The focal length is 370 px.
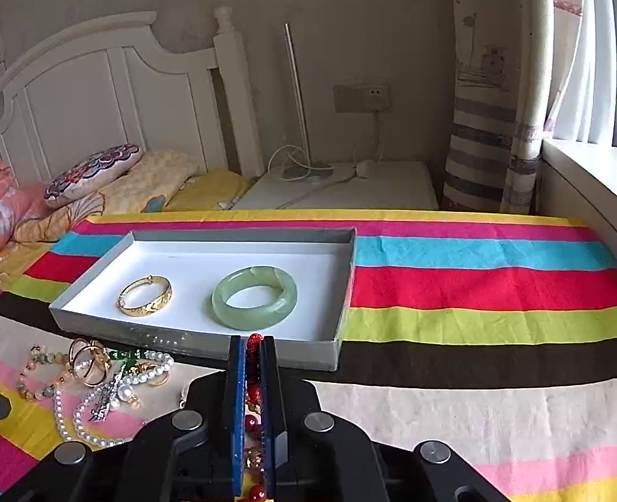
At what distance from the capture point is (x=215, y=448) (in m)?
0.065

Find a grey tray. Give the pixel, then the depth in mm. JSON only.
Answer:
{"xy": [199, 336], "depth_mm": 272}

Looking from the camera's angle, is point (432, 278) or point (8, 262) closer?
point (432, 278)

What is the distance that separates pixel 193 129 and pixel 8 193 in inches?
29.61

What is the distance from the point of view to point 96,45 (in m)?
1.065

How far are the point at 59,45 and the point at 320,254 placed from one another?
4.768 ft

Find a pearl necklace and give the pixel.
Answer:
[85,420]

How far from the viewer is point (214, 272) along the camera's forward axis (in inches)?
15.71

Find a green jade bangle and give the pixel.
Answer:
(254, 297)

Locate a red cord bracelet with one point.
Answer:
[254, 384]

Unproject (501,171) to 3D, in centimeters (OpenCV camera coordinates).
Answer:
(43.8, -17.6, 74.1)

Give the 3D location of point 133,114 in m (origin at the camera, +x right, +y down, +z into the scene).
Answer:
(-0.633, -0.515, 1.199)

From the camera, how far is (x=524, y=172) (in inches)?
21.67

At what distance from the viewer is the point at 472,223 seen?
0.447 meters

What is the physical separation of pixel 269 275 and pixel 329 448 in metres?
0.297

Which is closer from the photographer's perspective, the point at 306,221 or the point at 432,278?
the point at 432,278

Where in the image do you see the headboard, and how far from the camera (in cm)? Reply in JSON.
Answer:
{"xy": [103, 89], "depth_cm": 116.0}

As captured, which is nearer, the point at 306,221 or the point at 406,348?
the point at 406,348

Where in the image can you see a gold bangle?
[145, 294]

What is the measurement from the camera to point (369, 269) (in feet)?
1.252

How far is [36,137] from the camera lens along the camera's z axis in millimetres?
1326

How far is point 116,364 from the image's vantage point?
0.285 meters

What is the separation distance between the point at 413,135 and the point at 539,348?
96.2 centimetres
